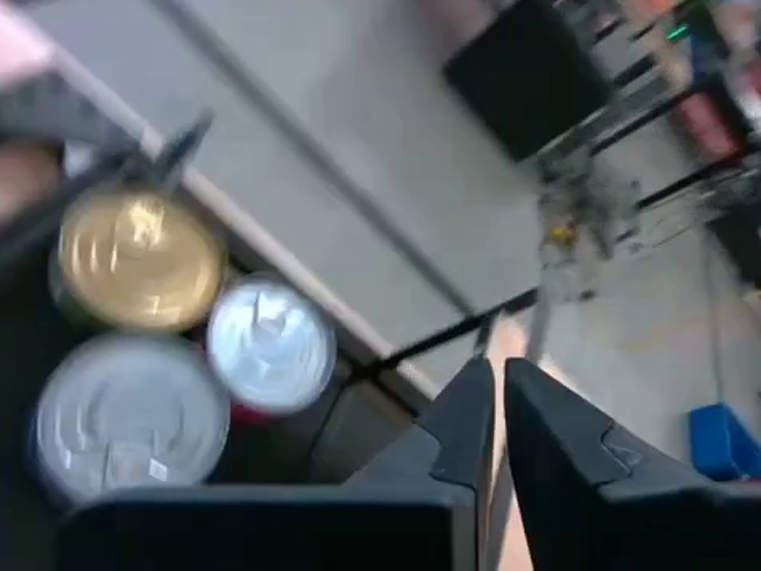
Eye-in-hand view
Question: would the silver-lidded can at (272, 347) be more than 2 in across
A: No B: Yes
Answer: B: Yes

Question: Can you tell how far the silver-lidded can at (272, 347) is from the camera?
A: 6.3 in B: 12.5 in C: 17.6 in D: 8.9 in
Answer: B: 12.5 in

